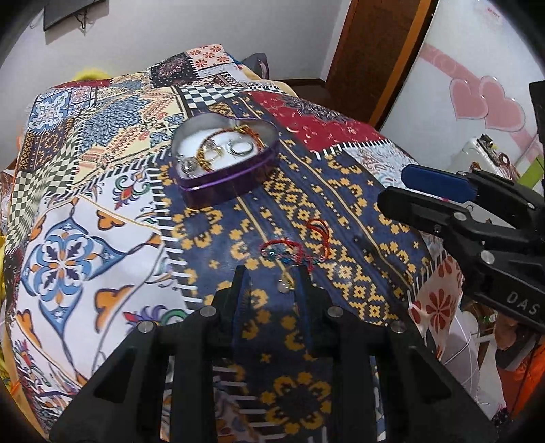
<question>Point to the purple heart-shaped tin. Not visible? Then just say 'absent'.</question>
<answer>(225, 177)</answer>
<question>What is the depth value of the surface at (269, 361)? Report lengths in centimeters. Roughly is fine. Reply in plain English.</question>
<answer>In this image, the depth of the surface at (269, 361) is roughly 10 cm.</answer>
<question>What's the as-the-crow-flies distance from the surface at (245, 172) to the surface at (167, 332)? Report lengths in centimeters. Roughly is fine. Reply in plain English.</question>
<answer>The surface at (167, 332) lies at a distance from the surface at (245, 172) of about 12 cm.</answer>
